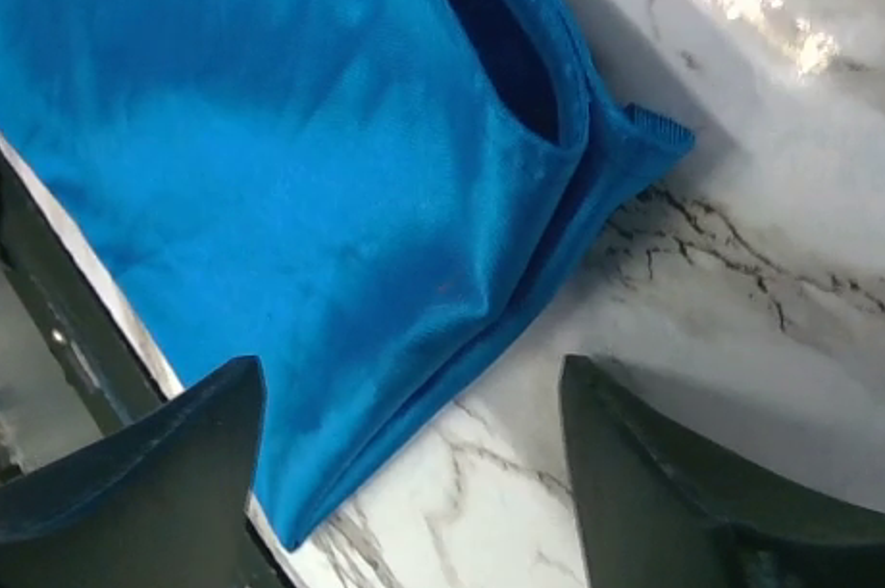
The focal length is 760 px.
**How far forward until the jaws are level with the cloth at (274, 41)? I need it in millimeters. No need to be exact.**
Along where the gripper points, the separation between its tips and the cloth at (274, 41) is 79 millimeters.

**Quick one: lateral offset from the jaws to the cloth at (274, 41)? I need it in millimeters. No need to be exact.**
In the left-right direction, the cloth at (274, 41) is displaced from the claw by 33 millimeters left.

